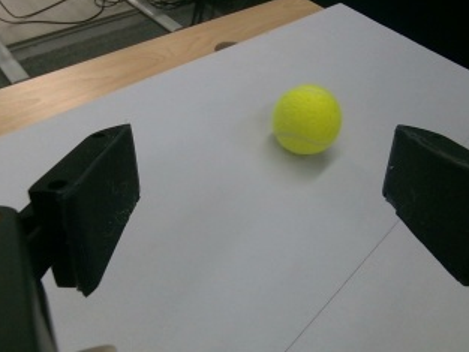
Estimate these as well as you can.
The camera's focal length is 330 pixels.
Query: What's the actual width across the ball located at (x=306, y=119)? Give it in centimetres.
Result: 6.1 centimeters
